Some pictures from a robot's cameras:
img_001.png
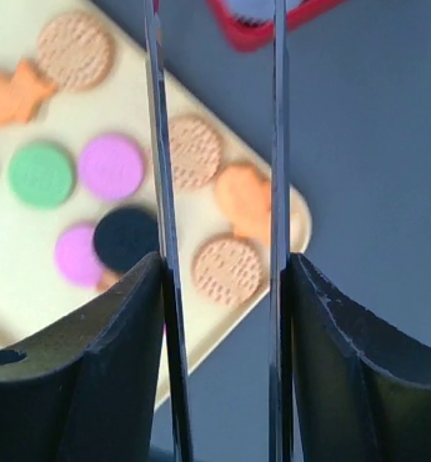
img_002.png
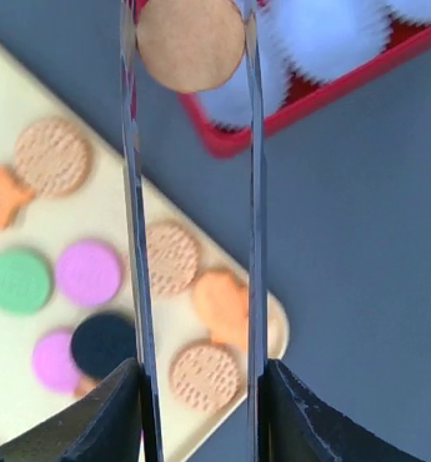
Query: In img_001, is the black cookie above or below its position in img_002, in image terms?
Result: above
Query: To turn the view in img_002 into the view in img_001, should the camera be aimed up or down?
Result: down
